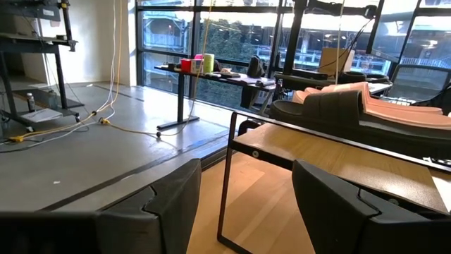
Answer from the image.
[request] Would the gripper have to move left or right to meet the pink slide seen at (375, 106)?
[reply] Right.
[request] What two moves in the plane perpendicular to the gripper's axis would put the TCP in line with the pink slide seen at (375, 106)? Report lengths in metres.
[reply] 0.240 metres to the right / 0.038 metres down.
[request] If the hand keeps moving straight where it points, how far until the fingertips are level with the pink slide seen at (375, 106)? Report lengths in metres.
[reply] Around 0.280 metres.
